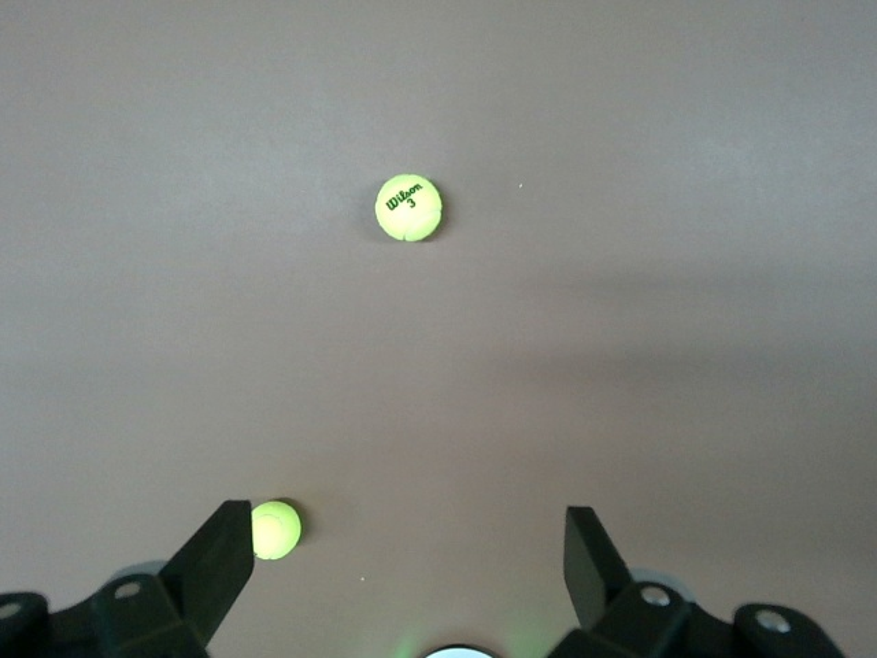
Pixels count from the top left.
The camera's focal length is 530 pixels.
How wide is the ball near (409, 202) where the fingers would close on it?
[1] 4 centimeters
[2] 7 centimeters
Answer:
2
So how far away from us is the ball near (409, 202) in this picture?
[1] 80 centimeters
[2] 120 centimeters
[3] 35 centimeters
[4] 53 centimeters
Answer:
4
